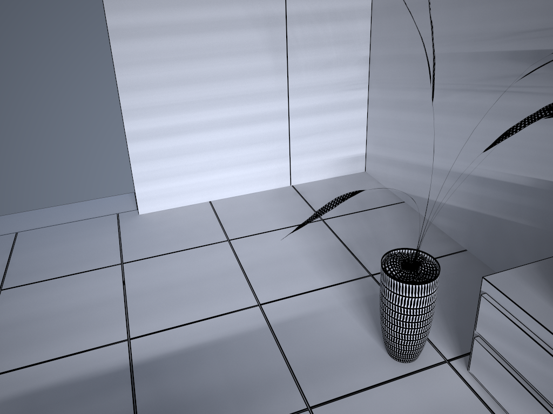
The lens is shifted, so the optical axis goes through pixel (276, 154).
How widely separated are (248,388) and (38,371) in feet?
2.87

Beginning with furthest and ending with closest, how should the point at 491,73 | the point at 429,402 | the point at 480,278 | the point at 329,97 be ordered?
the point at 329,97 > the point at 480,278 > the point at 491,73 > the point at 429,402

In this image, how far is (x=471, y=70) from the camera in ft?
7.77

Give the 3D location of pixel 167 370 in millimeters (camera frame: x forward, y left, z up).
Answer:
(1929, 441, -876)

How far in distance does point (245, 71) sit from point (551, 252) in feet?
6.34

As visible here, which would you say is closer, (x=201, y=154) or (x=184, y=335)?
(x=184, y=335)

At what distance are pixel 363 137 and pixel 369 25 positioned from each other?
806 mm

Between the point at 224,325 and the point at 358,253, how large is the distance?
87 centimetres

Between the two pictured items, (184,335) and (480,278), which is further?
(480,278)

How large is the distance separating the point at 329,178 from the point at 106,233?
1586mm

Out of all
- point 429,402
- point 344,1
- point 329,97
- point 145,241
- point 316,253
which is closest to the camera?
point 429,402

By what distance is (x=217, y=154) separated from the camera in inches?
124

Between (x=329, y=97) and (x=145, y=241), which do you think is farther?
(x=329, y=97)

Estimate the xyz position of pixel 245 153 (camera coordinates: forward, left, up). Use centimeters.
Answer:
(322, 21, 1)

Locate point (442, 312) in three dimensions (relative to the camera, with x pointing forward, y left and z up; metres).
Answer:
(2.18, -0.76, -0.73)

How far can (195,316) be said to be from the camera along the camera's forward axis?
222 cm

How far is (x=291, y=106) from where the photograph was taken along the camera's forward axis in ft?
10.5

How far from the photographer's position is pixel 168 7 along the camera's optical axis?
272cm

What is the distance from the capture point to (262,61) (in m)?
3.03

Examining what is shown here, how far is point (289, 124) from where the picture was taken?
325cm

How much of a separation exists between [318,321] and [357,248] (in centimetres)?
63

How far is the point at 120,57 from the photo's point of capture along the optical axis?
8.98ft

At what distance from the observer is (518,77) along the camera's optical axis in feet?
6.88
